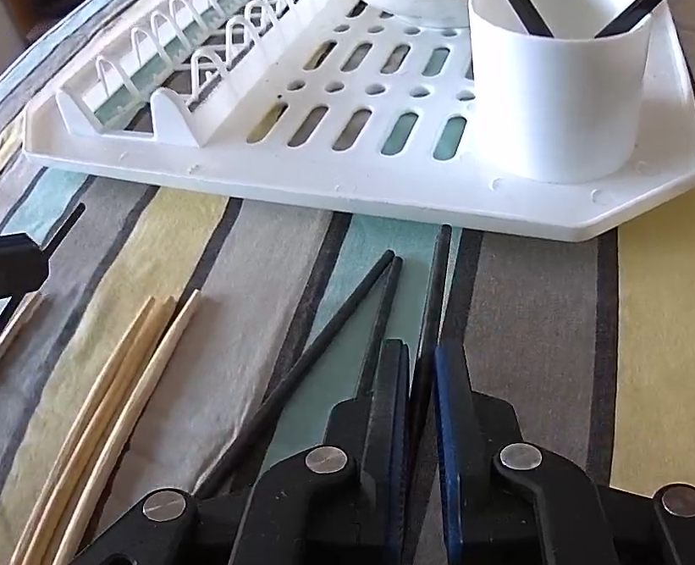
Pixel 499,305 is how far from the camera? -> 0.171 m
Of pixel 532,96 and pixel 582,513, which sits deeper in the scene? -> pixel 532,96
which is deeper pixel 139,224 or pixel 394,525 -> pixel 139,224
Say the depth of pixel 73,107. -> 0.255 m
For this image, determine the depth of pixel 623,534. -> 0.065 m
